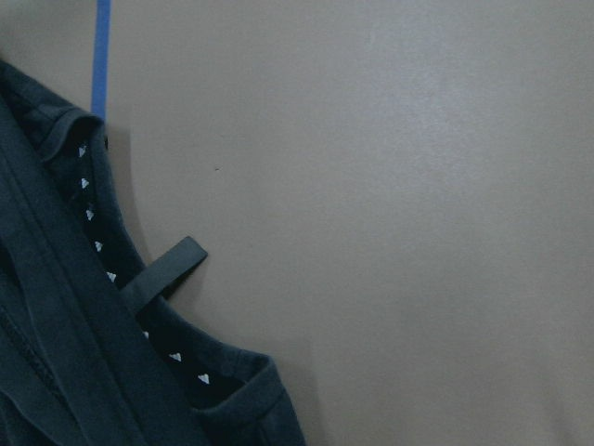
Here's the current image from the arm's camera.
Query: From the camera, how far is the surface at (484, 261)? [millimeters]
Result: Close to 219 mm.
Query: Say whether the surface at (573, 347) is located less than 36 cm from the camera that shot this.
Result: yes
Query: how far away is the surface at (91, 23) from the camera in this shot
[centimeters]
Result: I'd say 29.2 cm.
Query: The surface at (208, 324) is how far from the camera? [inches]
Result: It's 8.9 in away.
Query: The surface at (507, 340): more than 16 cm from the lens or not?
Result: yes
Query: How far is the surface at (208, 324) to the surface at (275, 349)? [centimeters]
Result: About 3.8 cm, straight-line.
